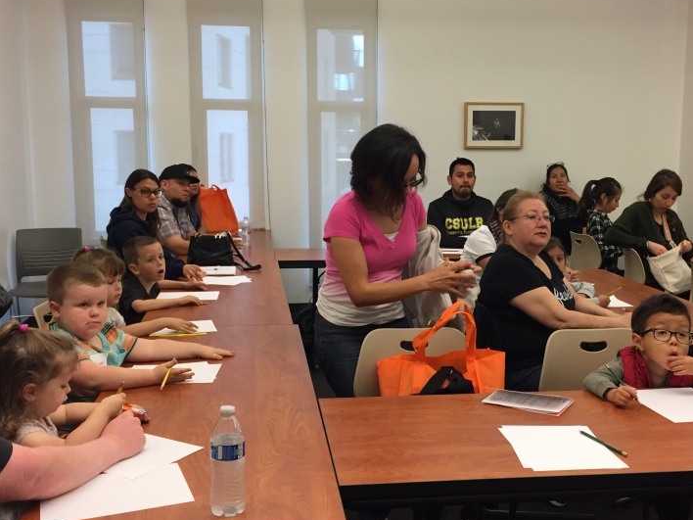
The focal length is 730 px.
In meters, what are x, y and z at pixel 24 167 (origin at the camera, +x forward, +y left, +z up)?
(6.39, 2.77, 0.80)

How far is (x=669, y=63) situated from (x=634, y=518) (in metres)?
5.66

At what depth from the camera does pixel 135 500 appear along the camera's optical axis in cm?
143

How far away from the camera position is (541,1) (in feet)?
22.9

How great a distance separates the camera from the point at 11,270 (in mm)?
5951

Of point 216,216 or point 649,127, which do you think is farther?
point 649,127

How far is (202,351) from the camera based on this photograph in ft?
8.24

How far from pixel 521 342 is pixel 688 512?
0.86m

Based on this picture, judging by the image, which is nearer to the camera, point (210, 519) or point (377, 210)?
point (210, 519)

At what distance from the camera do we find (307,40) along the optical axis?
21.9ft

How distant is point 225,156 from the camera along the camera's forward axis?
267 inches

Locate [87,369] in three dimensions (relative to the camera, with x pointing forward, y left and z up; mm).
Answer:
(2115, 740, -314)

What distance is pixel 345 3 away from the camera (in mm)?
6659

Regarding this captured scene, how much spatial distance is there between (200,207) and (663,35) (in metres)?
4.89

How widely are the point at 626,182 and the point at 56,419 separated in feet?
21.9

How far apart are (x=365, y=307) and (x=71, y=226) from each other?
185 inches

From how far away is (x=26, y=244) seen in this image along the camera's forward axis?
6.02 m

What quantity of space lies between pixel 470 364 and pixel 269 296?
1639 mm

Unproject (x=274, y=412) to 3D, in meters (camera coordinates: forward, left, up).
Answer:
(1.96, 0.19, -0.41)

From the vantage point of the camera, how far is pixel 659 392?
7.26 ft

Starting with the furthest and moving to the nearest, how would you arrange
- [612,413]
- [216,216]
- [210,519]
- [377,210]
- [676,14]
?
[676,14], [216,216], [377,210], [612,413], [210,519]

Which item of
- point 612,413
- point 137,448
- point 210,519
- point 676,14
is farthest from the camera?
point 676,14

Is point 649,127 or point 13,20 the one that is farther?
point 649,127
